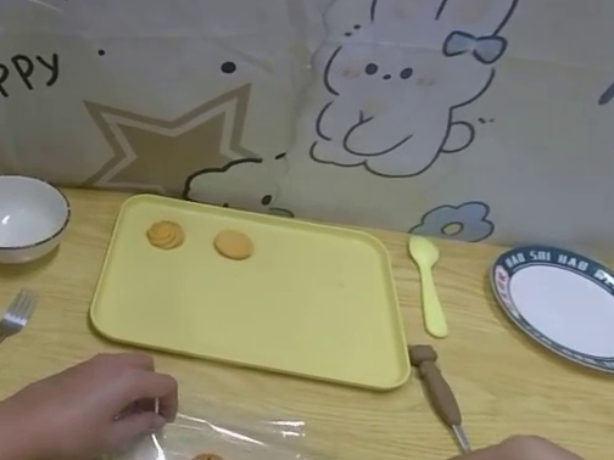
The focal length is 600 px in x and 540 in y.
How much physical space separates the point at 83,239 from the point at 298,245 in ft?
0.786

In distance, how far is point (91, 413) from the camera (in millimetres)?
375

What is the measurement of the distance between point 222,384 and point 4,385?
19.1 cm

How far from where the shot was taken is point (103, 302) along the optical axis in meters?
0.552

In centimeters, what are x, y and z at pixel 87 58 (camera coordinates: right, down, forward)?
(-19.9, -17.9, 52.6)

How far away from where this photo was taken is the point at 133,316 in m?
0.552

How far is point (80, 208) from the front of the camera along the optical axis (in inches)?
25.01

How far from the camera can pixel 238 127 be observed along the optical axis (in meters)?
0.624

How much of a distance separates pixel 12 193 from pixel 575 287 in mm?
623

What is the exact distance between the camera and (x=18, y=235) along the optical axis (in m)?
0.553

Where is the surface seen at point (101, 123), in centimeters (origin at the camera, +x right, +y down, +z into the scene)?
(-20.7, -12.3, 59.0)

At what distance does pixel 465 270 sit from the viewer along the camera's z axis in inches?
29.68

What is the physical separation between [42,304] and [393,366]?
33.8 cm

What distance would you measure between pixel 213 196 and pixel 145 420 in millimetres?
336

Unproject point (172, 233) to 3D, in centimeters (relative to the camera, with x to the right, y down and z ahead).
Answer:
(-14.3, 0.5, 64.3)

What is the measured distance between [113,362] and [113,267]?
19.1 centimetres

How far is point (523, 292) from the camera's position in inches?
29.18

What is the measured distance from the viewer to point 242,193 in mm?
701
